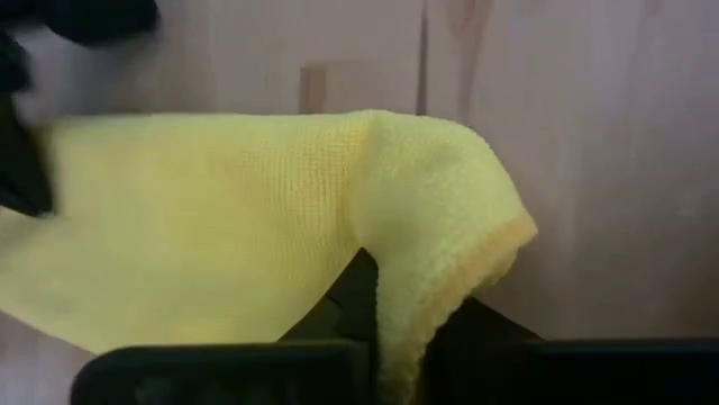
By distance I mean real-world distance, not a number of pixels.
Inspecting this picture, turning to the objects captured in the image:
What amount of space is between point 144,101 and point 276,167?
0.090 m

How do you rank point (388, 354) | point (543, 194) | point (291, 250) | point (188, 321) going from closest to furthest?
point (388, 354) < point (543, 194) < point (291, 250) < point (188, 321)

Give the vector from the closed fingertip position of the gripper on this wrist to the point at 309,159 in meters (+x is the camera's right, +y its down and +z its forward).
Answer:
(-0.027, -0.033, 0.013)

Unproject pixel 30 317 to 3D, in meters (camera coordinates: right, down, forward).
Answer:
(-0.171, 0.060, 0.189)

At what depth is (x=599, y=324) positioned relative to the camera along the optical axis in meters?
0.089

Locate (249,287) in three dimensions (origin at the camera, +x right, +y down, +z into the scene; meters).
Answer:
(-0.042, 0.033, 0.142)

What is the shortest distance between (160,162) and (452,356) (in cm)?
14.4

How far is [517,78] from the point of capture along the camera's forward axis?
98 millimetres

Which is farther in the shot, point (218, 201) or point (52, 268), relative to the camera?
point (52, 268)

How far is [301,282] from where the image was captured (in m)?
0.132

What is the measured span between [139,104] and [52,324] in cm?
12.2

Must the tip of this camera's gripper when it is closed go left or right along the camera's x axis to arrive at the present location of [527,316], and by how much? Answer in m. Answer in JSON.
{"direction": "right", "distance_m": 0.034}

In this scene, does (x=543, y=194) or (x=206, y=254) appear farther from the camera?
(x=206, y=254)

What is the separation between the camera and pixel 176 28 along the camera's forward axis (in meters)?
0.159

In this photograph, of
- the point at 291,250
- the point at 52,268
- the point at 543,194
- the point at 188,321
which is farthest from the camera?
the point at 52,268

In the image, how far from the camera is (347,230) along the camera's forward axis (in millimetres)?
120

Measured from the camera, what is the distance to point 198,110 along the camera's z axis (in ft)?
0.503

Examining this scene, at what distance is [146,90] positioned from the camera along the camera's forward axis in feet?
0.555

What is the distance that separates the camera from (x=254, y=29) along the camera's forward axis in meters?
0.139

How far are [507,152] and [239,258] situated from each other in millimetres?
104

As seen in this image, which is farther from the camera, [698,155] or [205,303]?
[205,303]

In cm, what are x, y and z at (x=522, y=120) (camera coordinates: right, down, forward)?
(4.4, -2.2, 9.7)

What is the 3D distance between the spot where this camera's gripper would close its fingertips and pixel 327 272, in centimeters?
2.8

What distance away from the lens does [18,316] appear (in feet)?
0.627

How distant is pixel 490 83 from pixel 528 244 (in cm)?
4.5

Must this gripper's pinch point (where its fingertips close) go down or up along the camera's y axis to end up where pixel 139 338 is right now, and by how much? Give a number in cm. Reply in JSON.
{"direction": "down", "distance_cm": 4.2}

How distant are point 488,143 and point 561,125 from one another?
18 millimetres
